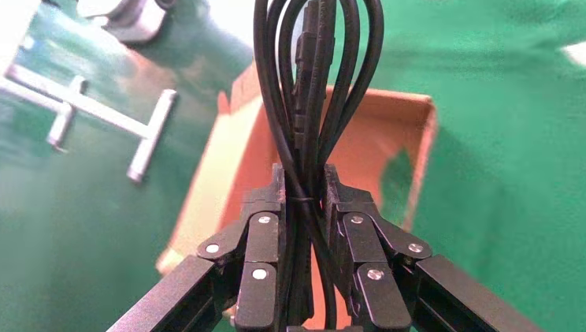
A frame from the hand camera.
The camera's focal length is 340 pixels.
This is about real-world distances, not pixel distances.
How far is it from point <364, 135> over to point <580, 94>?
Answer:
17.6 cm
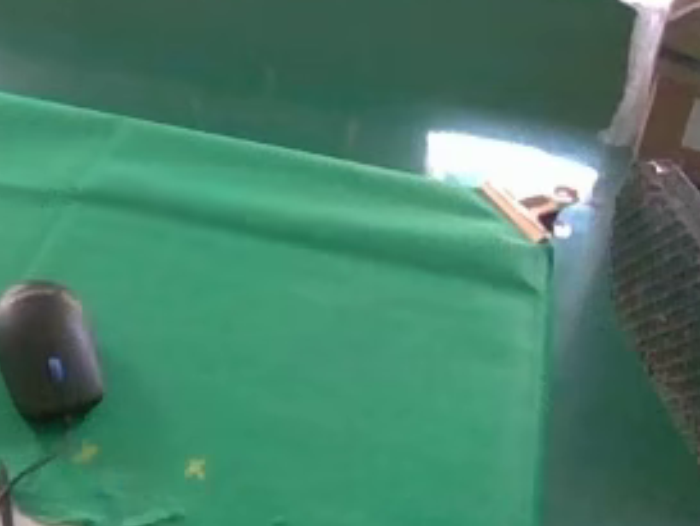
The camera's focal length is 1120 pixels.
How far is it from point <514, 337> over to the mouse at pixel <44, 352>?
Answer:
30.9 cm
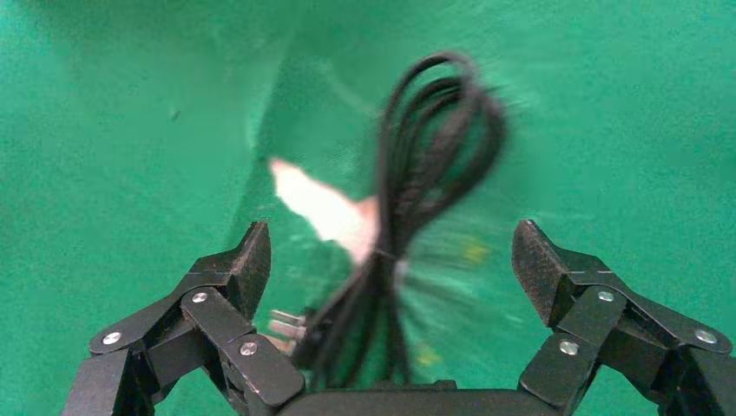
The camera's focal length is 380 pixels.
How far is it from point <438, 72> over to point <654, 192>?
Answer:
12.8 cm
